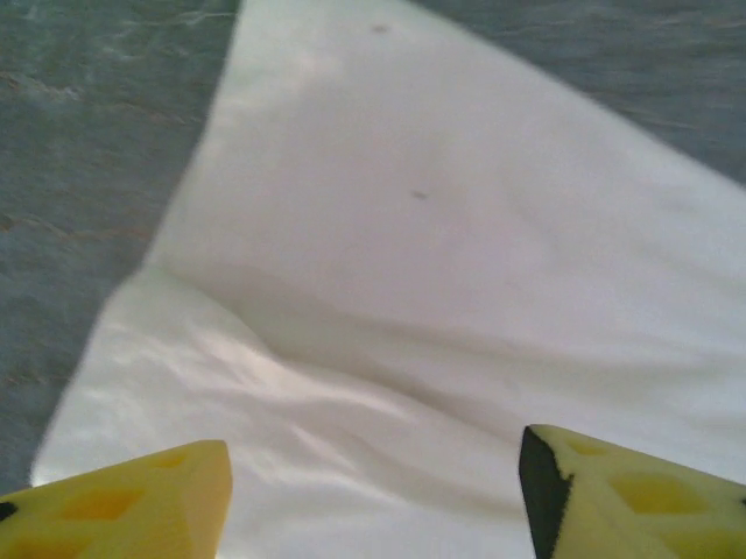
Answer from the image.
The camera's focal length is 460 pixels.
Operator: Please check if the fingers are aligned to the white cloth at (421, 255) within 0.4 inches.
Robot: No.
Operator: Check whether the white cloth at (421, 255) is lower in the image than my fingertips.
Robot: No.
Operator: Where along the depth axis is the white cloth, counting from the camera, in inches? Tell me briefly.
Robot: Maybe 6.0 inches.
